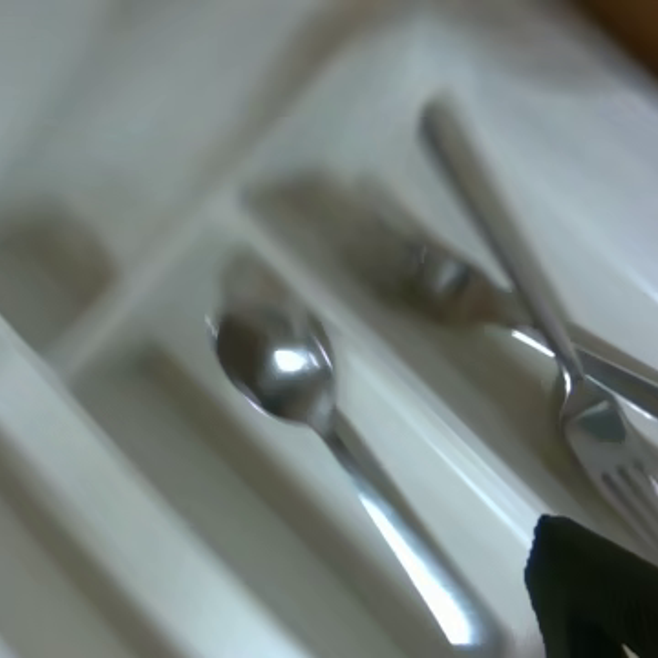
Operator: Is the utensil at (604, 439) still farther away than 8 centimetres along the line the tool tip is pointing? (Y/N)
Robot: Y
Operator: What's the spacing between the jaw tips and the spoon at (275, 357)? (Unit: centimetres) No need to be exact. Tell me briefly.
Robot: The gap between the jaw tips and the spoon at (275, 357) is about 14 centimetres.
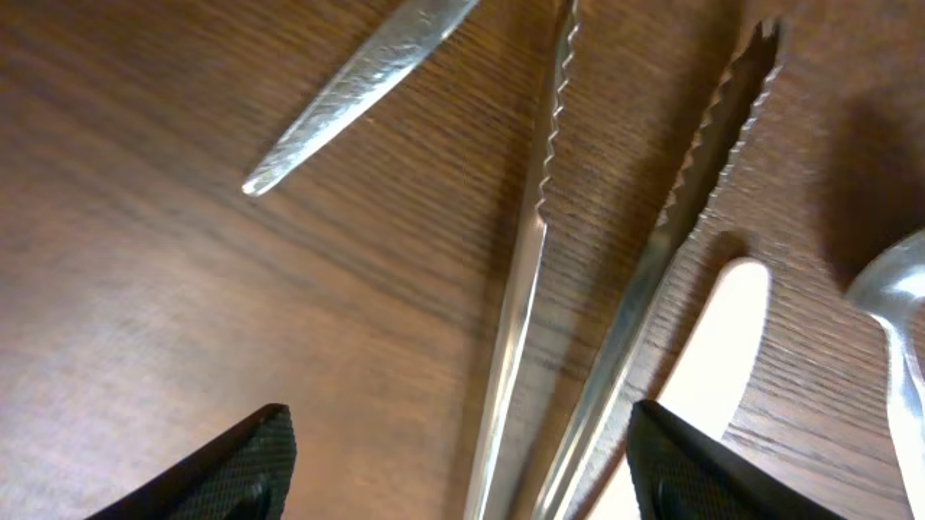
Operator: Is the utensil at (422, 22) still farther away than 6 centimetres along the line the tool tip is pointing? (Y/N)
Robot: N
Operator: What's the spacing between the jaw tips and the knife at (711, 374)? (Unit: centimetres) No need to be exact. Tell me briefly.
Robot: The gap between the jaw tips and the knife at (711, 374) is about 8 centimetres.
